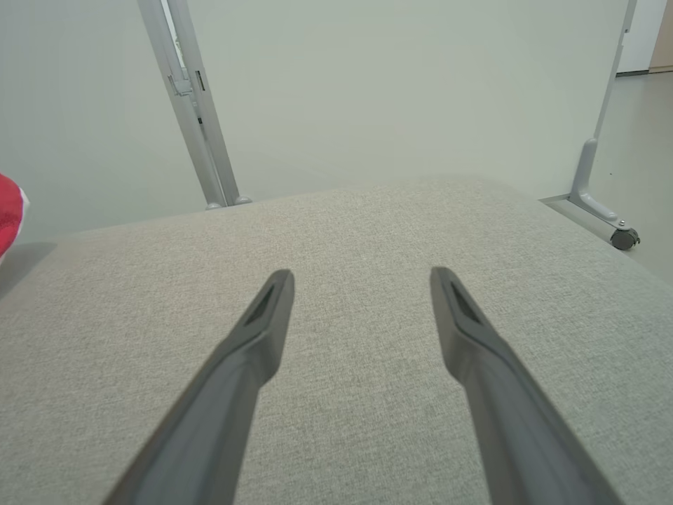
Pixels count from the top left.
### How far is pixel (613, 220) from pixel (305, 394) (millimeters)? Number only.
1071

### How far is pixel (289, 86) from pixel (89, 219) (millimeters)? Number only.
489

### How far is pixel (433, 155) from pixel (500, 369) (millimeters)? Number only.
816

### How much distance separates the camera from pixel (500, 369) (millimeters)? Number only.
73

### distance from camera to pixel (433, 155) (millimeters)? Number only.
820

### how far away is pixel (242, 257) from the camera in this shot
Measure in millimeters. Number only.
330

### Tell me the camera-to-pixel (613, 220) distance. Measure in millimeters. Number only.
913

